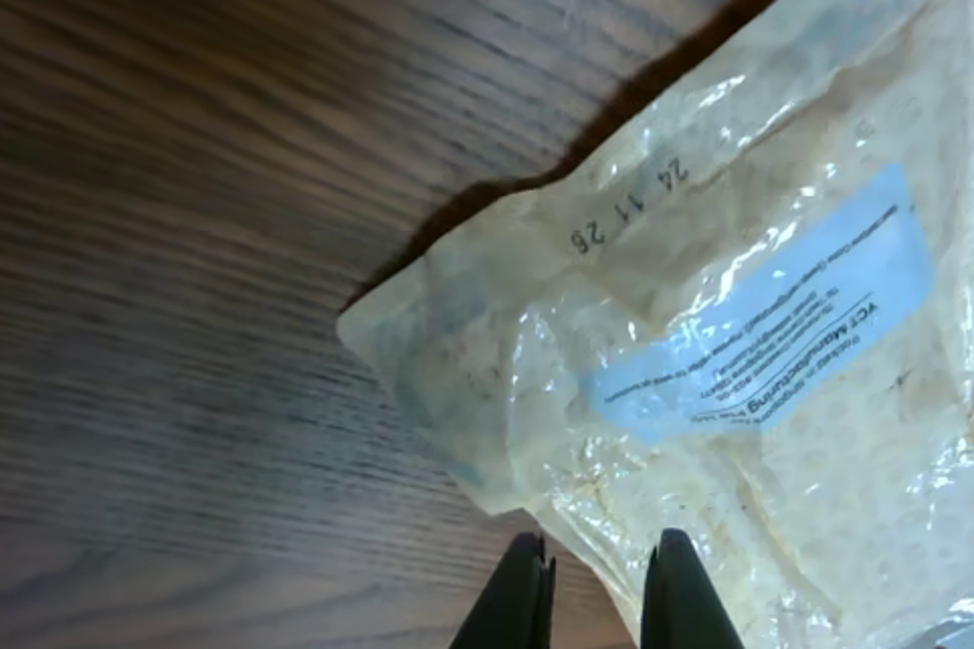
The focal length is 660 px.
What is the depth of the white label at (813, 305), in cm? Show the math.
Actual size: about 7.1 cm
Opposite edges: (633, 431), (922, 231)
Size in the image = sqrt((922 - 633)^2 + (431 - 231)^2) = 351 px
Depth = focal length * actual size / size in the image = 660 * 7.1 / 351 = 13.4 cm
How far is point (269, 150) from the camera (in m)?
0.121
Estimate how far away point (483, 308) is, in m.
0.127
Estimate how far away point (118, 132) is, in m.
0.114
